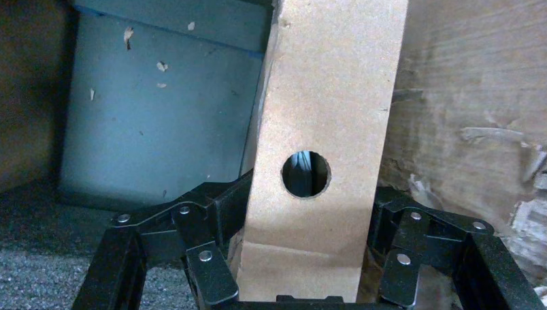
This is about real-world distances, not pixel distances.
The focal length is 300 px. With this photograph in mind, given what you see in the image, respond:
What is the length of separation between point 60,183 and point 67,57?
112mm

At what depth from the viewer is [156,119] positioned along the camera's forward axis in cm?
27.3

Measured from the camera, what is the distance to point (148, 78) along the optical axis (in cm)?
26.4

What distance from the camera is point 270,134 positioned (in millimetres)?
117

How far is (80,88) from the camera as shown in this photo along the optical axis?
26.0cm

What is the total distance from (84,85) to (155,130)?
69 millimetres

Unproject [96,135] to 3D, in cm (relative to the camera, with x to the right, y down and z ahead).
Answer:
(-16.0, -1.7, 26.9)

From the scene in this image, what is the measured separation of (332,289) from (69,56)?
0.275 metres

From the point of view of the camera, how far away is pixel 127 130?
0.891 feet

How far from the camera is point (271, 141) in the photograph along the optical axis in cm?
11.7

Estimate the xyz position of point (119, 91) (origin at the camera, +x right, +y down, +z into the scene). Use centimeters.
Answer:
(-13.6, -5.6, 26.4)

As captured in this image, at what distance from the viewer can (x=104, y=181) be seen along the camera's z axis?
0.277 metres

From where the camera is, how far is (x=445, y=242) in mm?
101
